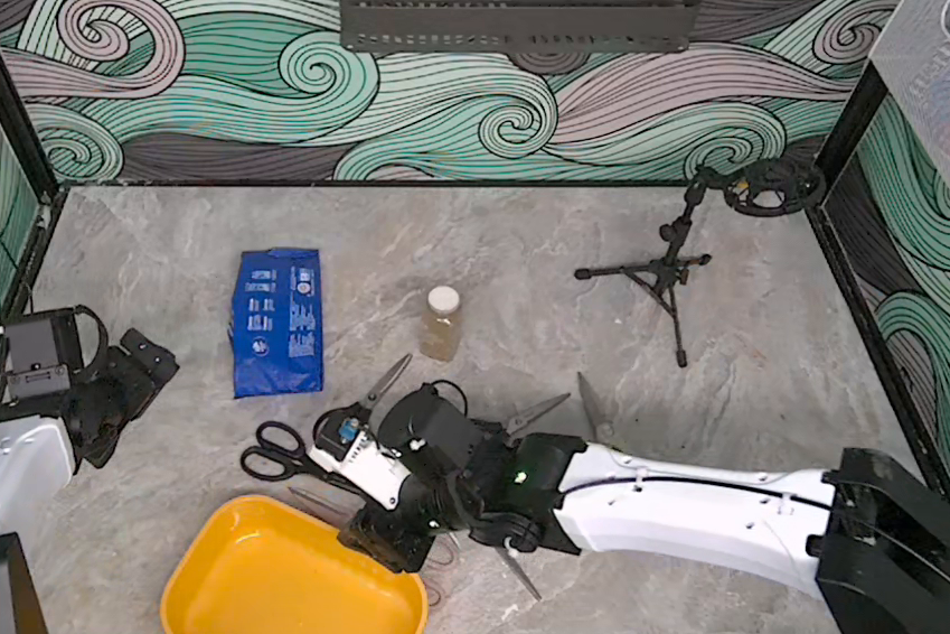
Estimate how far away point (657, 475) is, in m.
0.547
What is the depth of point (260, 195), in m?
1.238
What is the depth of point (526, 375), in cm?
103.0
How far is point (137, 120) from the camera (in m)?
1.182
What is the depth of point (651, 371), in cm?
102.5
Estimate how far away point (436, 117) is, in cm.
119.5
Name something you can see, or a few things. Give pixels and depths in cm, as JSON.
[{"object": "black mini tripod stand", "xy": [779, 188], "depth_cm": 84.3}]
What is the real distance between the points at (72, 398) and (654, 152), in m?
0.916
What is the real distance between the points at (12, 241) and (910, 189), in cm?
124.7
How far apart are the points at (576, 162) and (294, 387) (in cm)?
56.6
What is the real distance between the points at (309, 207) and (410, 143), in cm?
17.8
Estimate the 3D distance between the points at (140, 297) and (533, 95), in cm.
61.7
